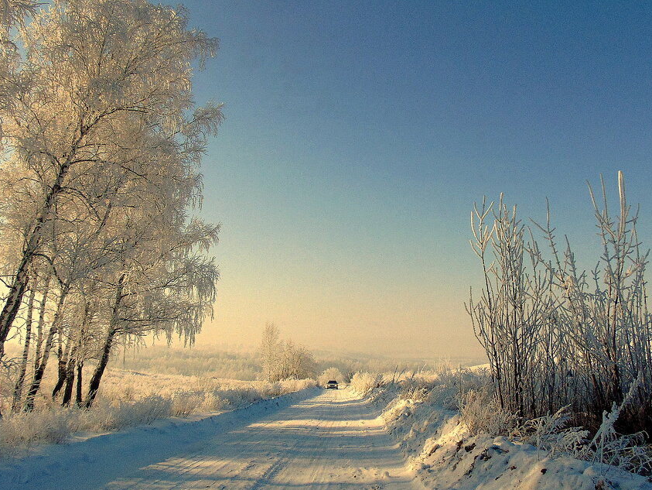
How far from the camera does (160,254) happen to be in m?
10.2

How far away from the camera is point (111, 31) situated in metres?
8.17

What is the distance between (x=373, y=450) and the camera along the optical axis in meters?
6.75

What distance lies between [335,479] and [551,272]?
12.9ft

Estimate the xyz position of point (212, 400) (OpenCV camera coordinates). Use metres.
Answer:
(-3.37, 4.65, 11.59)

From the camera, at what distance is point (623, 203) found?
4574 mm

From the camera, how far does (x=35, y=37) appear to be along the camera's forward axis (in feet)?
28.2

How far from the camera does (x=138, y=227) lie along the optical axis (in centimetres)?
932

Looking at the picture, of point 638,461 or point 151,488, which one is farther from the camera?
point 151,488

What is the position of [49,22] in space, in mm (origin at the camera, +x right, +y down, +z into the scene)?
(-5729, -4603, 8667)

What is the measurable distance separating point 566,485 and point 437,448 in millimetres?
3093

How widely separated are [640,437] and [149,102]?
406 inches

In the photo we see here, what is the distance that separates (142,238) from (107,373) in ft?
91.0

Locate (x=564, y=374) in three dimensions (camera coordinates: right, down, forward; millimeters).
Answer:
(3129, 1702, 4965)

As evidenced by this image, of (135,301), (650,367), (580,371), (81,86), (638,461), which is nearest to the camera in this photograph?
(638,461)

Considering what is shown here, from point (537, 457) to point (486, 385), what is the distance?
3.22 metres

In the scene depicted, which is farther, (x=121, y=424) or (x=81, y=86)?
(x=81, y=86)

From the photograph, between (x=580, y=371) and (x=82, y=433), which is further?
(x=82, y=433)

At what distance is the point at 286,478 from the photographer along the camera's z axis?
476 cm

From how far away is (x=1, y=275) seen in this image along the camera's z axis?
782cm

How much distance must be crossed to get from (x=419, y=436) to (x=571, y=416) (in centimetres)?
320

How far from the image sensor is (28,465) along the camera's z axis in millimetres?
4463

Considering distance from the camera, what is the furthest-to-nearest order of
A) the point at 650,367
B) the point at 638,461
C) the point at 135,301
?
1. the point at 135,301
2. the point at 650,367
3. the point at 638,461
